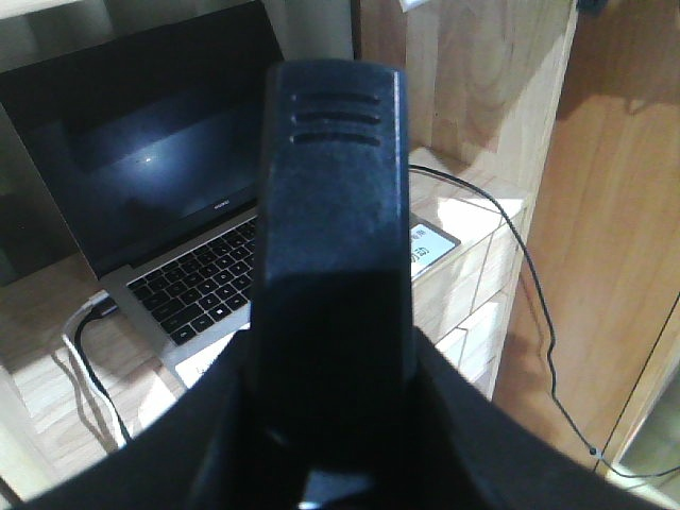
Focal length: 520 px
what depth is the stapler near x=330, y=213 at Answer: 9.0 centimetres
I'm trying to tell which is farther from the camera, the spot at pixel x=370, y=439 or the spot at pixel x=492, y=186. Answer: the spot at pixel x=492, y=186
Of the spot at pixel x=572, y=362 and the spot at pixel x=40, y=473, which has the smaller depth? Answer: the spot at pixel x=40, y=473
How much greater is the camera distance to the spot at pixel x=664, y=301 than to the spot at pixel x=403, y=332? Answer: 61.2 centimetres
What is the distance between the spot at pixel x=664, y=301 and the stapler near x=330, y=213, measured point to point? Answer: 76.6 centimetres
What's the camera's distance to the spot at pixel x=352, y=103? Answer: 9.6 centimetres
